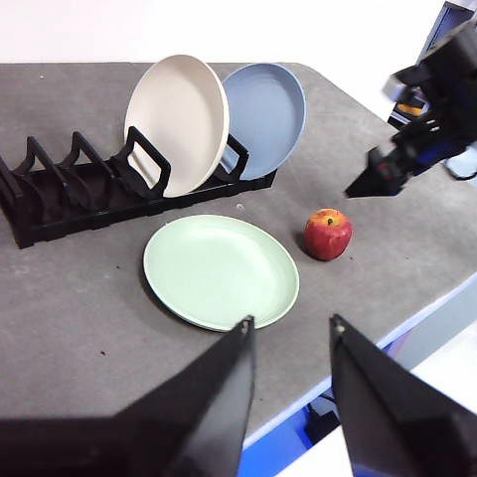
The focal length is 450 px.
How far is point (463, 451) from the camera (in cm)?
5.2
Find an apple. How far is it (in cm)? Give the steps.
Location: (328, 228)
Edges: (315, 256), (338, 211)
Size in pixels = sqrt((338 - 315)^2 + (256 - 211)^2) = 51 px
Physical size: about 7.6 cm
Distance = focal length * physical size / size in pixels = 450 * 7.6 / 51 = 67.1 cm
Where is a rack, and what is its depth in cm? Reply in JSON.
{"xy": [57, 201], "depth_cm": 57.8}
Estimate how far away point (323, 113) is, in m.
1.084
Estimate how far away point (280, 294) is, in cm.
58.8
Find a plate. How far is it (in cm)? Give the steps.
Location: (216, 268)
Edges: (145, 248), (295, 298)
Size in pixels = sqrt((295 - 145)^2 + (298 - 248)^2) = 158 px
Physical size: about 19.7 cm
Distance = focal length * physical size / size in pixels = 450 * 19.7 / 158 = 56.1 cm
